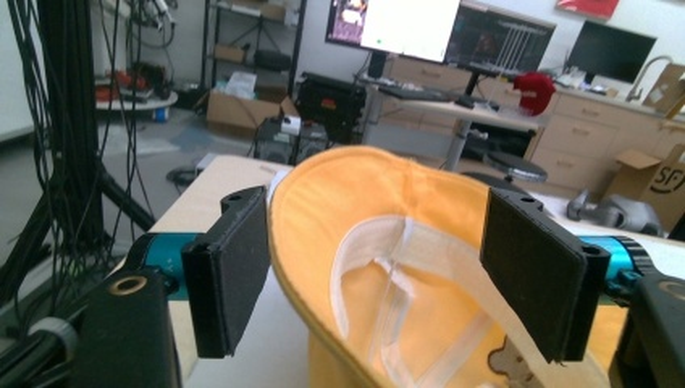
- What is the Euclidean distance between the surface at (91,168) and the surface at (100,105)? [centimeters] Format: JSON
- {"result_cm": 146.7}
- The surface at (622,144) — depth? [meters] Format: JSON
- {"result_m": 2.789}
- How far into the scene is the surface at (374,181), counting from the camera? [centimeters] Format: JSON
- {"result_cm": 22.3}
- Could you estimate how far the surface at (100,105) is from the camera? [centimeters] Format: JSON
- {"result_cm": 216.2}
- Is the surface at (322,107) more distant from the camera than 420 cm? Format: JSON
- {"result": false}
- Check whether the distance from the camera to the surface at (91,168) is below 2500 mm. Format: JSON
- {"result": true}
